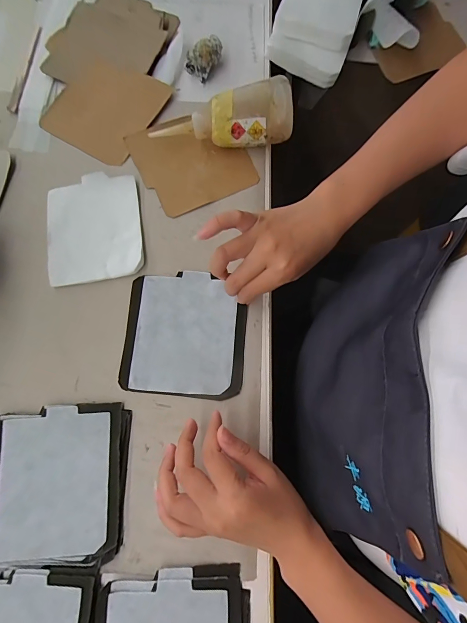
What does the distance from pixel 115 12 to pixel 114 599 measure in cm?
70.0

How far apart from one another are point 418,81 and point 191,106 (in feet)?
1.121

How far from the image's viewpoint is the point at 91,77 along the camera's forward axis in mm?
429

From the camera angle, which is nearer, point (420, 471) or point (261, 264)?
point (420, 471)

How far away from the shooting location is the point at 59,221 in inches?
14.89

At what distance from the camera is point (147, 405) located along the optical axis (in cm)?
34.3

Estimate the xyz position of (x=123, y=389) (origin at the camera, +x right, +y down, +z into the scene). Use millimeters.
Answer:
(-117, 83, 344)

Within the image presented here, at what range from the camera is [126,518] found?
12.41 inches

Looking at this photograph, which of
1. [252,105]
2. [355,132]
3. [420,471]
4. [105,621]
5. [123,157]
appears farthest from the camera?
[355,132]

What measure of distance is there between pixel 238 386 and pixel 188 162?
0.278 m

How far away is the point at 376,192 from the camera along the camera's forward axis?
0.325 m

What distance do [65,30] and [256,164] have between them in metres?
0.330

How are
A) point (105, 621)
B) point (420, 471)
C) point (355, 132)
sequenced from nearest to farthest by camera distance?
1. point (420, 471)
2. point (105, 621)
3. point (355, 132)

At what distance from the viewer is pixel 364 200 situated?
323 mm

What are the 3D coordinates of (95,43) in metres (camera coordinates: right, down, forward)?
(-0.187, -0.363, 0.438)

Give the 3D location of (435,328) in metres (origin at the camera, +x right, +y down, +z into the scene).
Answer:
(0.132, 0.011, 0.212)

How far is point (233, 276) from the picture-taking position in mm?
311

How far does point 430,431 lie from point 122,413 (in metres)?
0.277

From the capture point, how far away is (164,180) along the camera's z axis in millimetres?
398

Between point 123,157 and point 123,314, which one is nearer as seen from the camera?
point 123,314

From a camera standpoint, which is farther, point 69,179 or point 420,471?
point 69,179

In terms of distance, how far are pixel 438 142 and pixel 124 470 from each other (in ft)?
1.483

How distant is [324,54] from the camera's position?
439 millimetres
